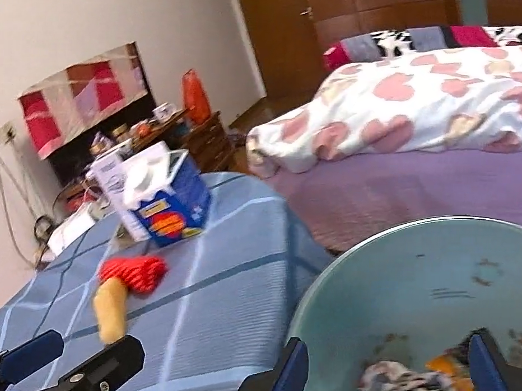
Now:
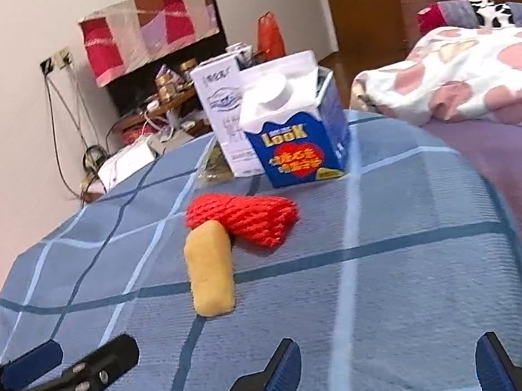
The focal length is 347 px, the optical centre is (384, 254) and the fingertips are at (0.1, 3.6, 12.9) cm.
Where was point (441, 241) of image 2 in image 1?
[240, 273]
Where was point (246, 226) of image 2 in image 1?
[131, 279]
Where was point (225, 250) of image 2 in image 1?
[119, 298]
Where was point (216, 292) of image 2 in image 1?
[111, 326]
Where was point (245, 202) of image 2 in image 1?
[131, 261]
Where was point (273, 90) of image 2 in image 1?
[140, 177]
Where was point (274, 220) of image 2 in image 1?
[147, 273]
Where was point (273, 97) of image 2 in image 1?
[140, 182]
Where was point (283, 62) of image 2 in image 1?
[146, 153]
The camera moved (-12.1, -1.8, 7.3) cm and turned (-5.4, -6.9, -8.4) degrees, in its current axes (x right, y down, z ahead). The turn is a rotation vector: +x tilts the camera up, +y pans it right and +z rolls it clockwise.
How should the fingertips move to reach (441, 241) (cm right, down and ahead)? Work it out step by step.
Same point in image 1: (240, 273)
Lens distortion: too large to triangulate
Estimated depth: about 21.0 cm
Right of the camera = (x - centre x) * depth / focal length = (441 - 384) * 21.0 / 347 = 3.4 cm
Down from the camera = (y - centre y) * depth / focal length = (241 - 254) * 21.0 / 347 = -0.8 cm
From the fingertips = (right, down, depth) - fingertips = (3.4, -0.8, 21.0) - (0.1, 3.6, 12.9) = (3.3, -4.4, 8.1) cm
Between the fingers? no
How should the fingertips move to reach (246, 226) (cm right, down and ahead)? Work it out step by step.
Same point in image 1: (131, 279)
Lens distortion: too large to triangulate
Estimated depth: about 23.9 cm
Right of the camera: about -10.1 cm
Down from the camera: about -2.1 cm
From the fingertips = (right, down, depth) - fingertips = (-10.1, -2.1, 23.9) - (0.1, 3.6, 12.9) = (-10.2, -5.7, 11.0) cm
Between the fingers? no
